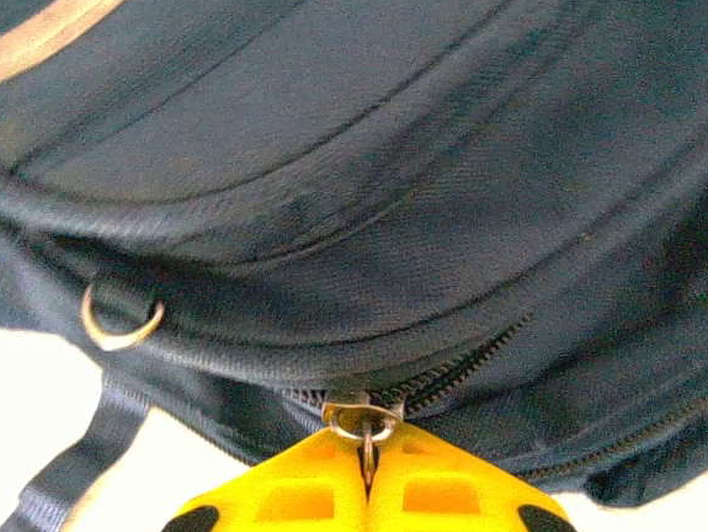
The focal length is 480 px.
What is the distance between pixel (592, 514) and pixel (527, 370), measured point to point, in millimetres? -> Close to 91 millimetres.
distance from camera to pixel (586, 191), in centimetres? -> 10.3 centimetres or so.
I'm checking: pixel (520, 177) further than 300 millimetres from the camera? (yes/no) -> no
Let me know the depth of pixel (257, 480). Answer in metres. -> 0.071 metres.
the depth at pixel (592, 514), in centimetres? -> That's 17.3 centimetres.
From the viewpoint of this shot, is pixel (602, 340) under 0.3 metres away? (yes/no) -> yes
